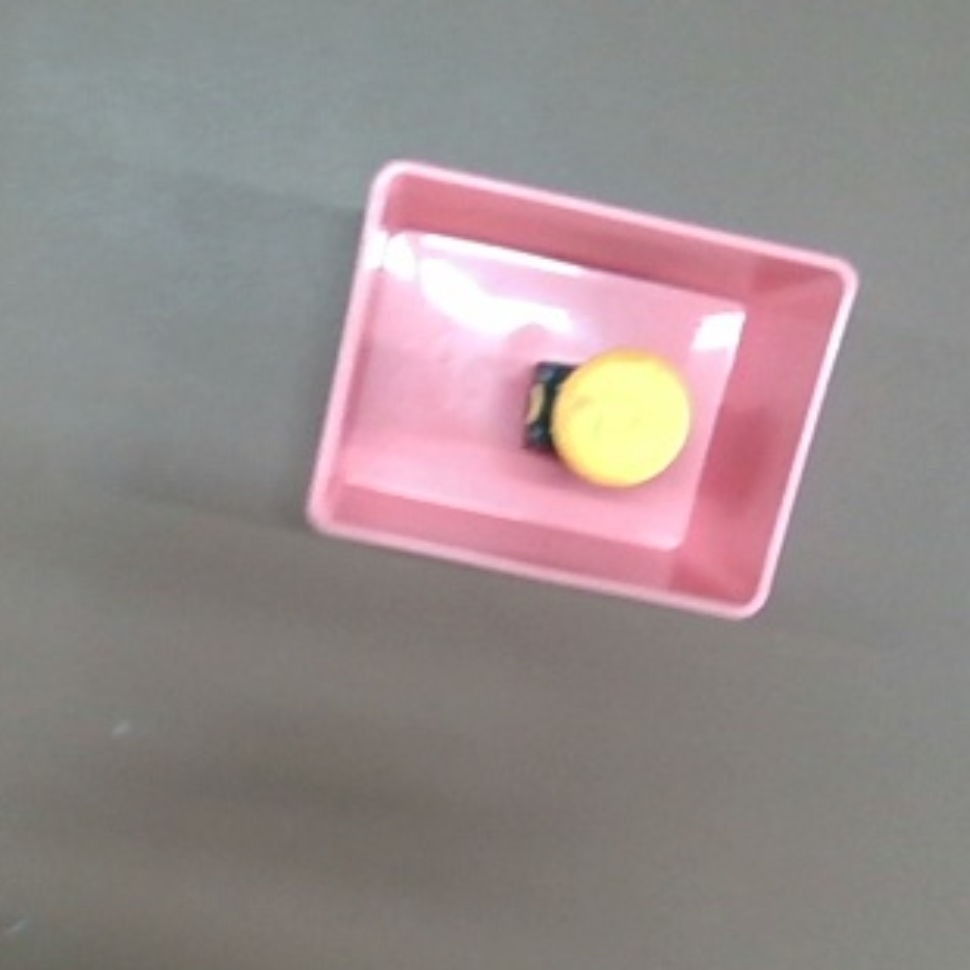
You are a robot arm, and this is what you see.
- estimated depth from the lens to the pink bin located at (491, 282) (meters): 0.416
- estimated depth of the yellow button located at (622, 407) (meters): 0.348
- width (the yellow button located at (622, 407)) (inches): 1.6
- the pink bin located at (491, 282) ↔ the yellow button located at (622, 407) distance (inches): 3.7
